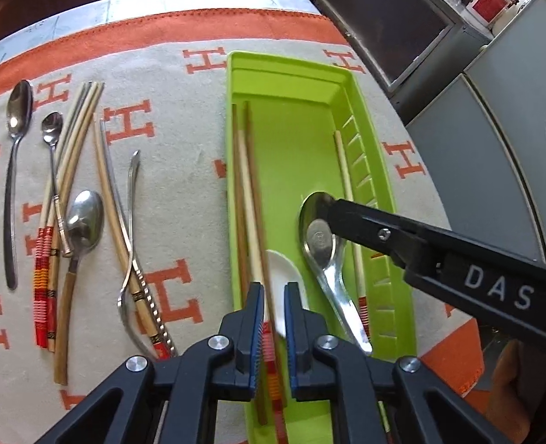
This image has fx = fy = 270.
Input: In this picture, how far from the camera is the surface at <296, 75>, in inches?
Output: The camera is separated from the surface at <296, 75> by 8.7 inches.
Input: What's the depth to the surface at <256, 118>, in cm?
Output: The surface at <256, 118> lies at roughly 22.7 centimetres from the camera.
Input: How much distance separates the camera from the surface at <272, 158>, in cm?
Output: In this image, the depth of the surface at <272, 158> is roughly 21.9 centimetres.
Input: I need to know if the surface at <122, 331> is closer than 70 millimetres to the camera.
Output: No.
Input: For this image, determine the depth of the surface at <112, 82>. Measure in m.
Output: Looking through the camera, the surface at <112, 82> is about 0.206 metres away.
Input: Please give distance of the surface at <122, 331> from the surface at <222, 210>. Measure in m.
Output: The vector from the surface at <122, 331> to the surface at <222, 210> has a length of 0.115 metres.
